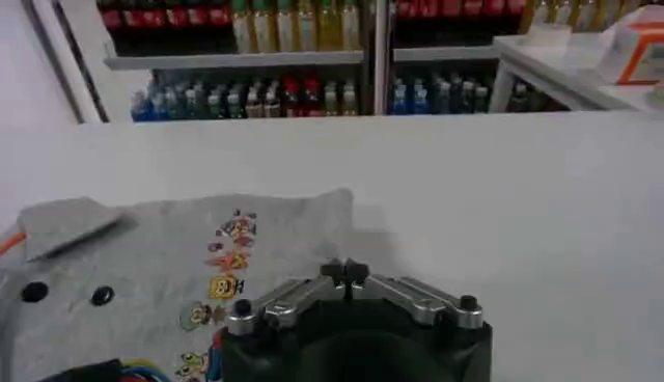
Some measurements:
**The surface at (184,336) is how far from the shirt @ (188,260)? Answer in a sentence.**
They're about 6.6 cm apart.

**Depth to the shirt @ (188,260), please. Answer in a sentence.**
It's about 26.4 cm away.

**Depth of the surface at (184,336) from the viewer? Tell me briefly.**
Roughly 21.5 cm from the viewpoint.

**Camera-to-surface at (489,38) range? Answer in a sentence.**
The camera is 115.7 cm from the surface at (489,38).

